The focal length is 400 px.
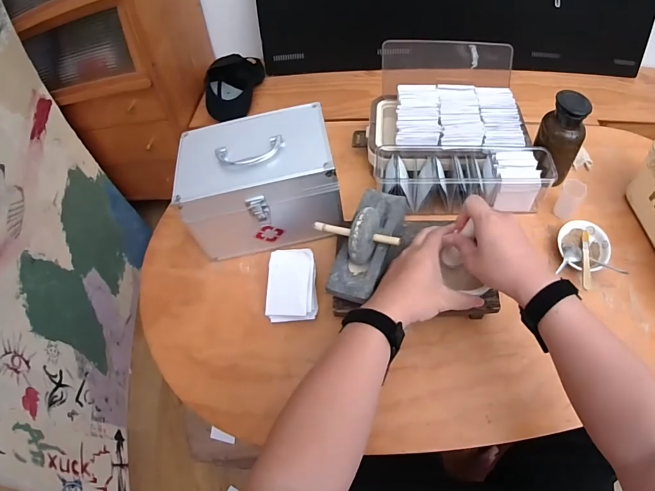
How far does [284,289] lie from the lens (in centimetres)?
56.2

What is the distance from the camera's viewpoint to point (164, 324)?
0.609 meters

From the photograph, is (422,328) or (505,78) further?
(505,78)

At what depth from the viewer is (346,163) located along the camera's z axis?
74.9 cm

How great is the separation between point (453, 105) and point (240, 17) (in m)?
0.852

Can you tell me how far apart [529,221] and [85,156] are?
4.369 ft

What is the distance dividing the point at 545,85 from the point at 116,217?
166.4 cm

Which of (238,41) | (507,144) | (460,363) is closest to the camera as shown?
(460,363)

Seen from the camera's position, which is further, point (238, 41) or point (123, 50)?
point (238, 41)

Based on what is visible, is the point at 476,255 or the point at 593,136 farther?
the point at 593,136

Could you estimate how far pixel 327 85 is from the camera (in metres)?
1.175

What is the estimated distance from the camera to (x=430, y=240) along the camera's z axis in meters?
0.482

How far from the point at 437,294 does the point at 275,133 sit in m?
0.318

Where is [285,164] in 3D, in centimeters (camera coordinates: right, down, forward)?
(-5.8, -10.7, 52.9)

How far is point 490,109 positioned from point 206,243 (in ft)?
1.742

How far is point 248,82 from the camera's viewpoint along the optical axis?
1.252m

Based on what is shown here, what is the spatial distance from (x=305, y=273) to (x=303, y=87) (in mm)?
844

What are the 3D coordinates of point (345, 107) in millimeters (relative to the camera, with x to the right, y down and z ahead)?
(44, -406, 1128)

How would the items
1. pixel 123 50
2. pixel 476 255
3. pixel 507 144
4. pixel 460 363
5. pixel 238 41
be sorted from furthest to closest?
1. pixel 238 41
2. pixel 123 50
3. pixel 507 144
4. pixel 460 363
5. pixel 476 255

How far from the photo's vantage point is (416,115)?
625 millimetres

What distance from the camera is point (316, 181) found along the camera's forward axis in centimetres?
53.2

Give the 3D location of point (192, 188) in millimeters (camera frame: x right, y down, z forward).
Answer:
(-192, -72, 530)

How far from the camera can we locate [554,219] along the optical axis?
60.2 centimetres
